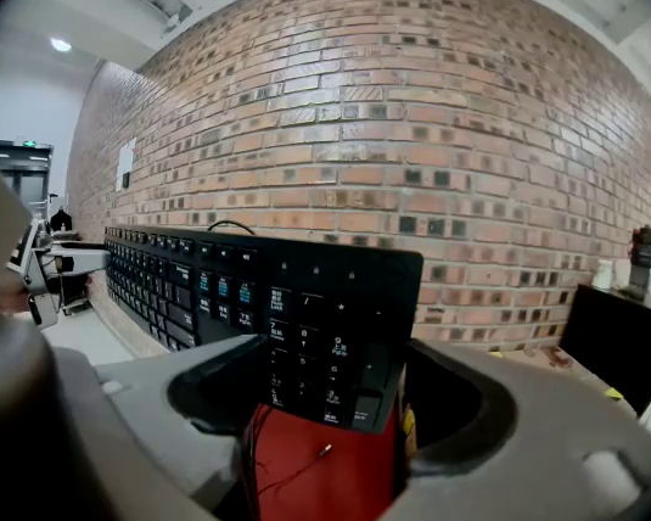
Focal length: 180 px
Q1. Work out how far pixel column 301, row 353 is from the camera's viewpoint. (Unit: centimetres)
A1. 9.8 cm

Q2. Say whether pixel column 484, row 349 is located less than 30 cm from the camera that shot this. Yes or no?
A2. no

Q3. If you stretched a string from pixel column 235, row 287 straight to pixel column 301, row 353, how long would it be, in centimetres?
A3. 5.5 cm

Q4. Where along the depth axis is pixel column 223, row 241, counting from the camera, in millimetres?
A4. 108 mm

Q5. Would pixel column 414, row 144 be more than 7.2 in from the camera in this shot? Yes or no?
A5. yes

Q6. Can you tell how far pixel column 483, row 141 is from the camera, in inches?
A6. 13.2 in

